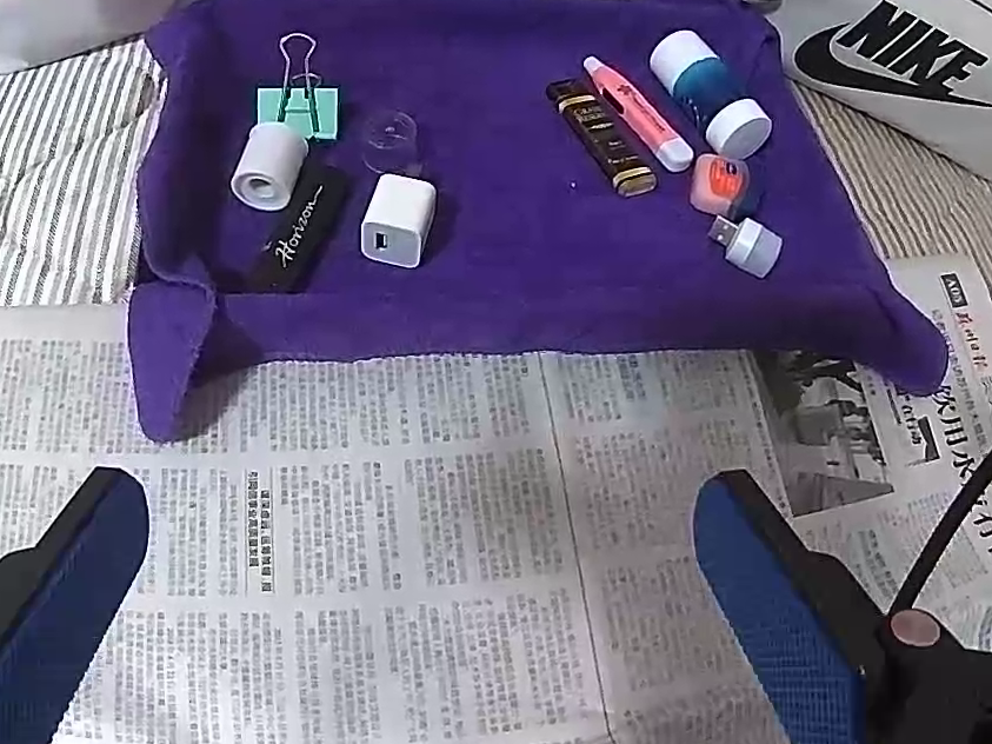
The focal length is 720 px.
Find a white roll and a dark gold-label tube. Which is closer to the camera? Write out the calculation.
White roll: pixel (267, 165), depth ≈ 31.8 cm
Dark gold-label tube: pixel (601, 137), depth ≈ 36.0 cm
Compare the depths: 31.8 < 36.0
Closer: white roll
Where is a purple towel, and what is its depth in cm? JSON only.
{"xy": [503, 248], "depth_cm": 33.0}
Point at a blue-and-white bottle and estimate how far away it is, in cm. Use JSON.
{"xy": [706, 88], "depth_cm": 36.0}
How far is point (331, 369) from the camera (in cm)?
29.6
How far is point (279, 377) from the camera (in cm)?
29.3
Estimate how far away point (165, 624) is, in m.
0.232
